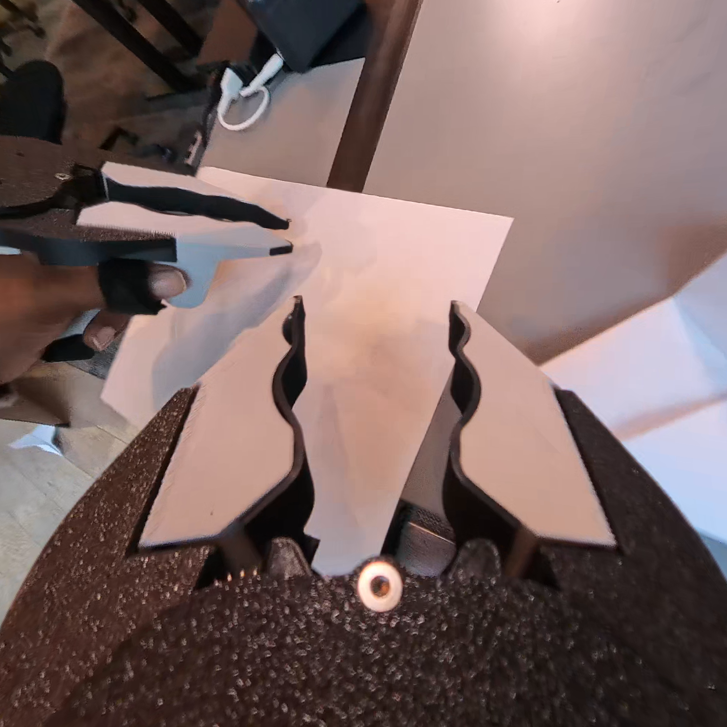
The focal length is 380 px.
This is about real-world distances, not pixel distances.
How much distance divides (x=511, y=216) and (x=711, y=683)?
0.186m

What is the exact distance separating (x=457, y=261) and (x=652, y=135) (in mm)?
103

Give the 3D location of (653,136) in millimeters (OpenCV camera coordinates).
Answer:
(133, -104, 162)

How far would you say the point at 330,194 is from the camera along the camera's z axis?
251mm

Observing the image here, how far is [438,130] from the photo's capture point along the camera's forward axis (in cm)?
21.9

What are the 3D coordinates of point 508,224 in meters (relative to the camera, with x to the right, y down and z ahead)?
(0.076, -0.073, 0.189)

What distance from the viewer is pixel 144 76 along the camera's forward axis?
6.399ft

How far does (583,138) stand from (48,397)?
2.170 m

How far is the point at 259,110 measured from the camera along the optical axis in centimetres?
29.5

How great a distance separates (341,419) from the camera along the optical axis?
21.7 centimetres

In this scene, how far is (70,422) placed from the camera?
5.319ft

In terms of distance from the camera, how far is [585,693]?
0.044 m

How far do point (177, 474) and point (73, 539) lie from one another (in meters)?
0.017

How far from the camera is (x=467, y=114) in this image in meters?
0.211

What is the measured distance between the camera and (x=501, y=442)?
7.8 centimetres

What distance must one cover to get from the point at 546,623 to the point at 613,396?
0.123 metres

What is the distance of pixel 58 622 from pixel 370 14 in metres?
0.361

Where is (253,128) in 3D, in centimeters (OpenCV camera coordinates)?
(-8.9, -19.4, 30.6)
